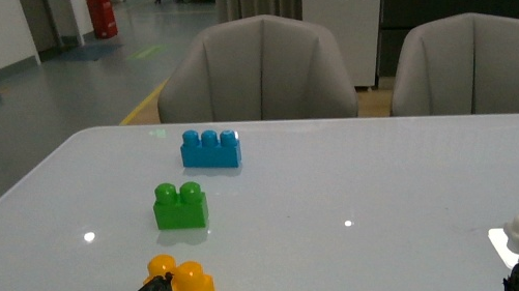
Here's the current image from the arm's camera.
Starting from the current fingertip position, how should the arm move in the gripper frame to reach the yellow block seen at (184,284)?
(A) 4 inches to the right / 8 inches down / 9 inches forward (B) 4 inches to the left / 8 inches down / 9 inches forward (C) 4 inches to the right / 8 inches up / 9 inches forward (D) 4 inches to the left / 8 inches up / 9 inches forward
(B)
